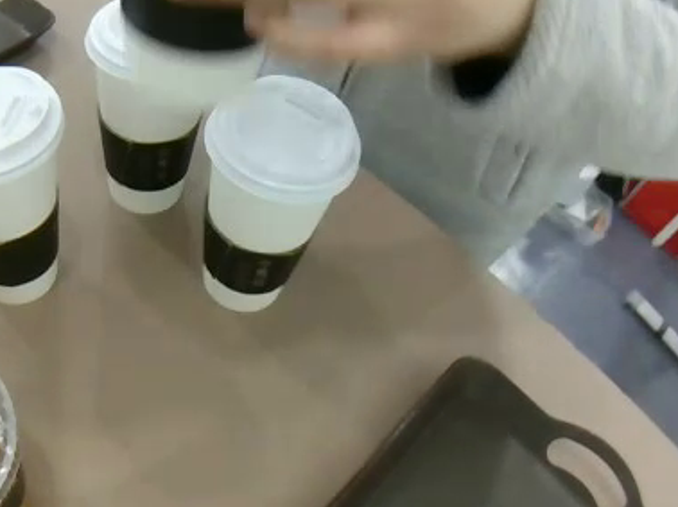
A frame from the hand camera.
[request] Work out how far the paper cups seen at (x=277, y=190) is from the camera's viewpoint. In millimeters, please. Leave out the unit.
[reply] 345
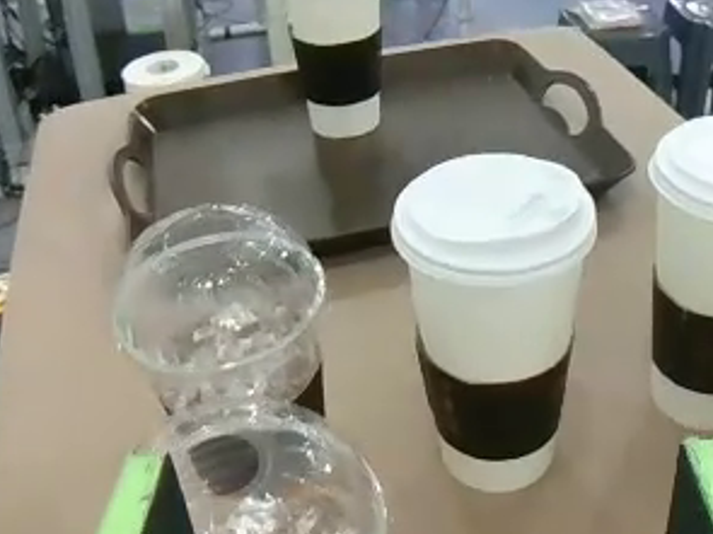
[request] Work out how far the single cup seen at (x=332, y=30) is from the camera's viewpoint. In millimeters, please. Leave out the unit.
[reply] 682
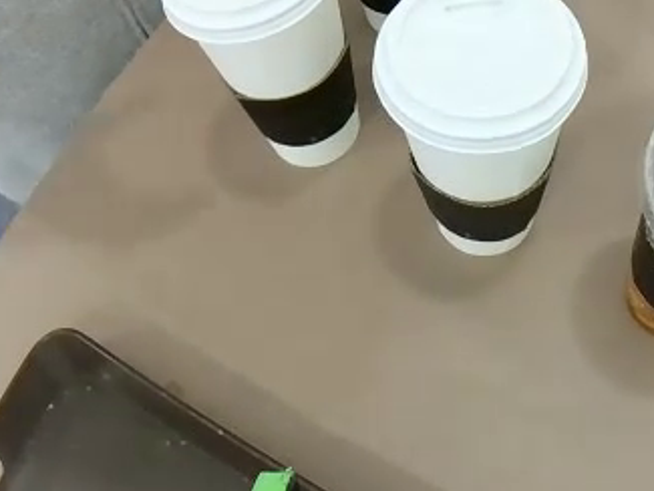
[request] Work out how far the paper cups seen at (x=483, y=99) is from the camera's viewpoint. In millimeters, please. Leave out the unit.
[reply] 275
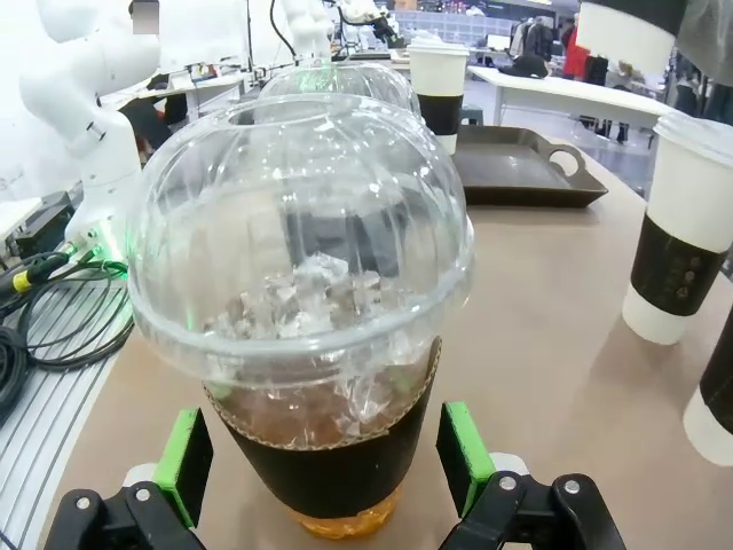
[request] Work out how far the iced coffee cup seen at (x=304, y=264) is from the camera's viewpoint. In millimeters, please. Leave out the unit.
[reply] 78
